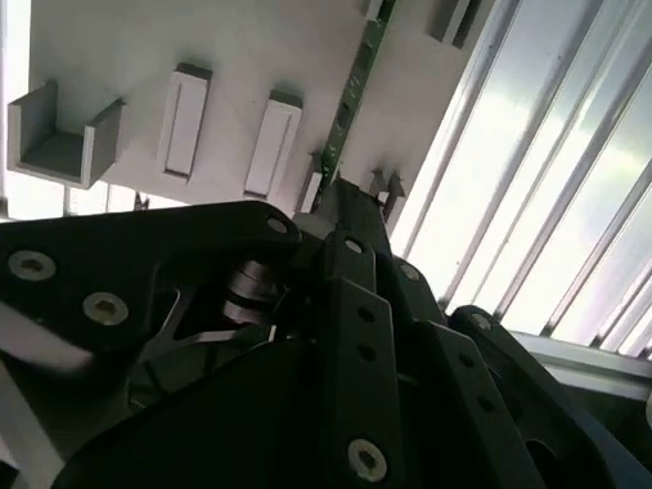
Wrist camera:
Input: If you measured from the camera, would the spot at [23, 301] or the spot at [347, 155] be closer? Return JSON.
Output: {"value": "spot at [23, 301]"}
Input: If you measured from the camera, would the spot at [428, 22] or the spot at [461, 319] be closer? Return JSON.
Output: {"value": "spot at [461, 319]"}
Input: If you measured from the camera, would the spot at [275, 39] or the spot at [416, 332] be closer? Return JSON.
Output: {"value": "spot at [416, 332]"}
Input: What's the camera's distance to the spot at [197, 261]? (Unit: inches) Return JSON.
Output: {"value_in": 4}
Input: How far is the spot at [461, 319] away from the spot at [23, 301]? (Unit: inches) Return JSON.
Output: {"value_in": 4}
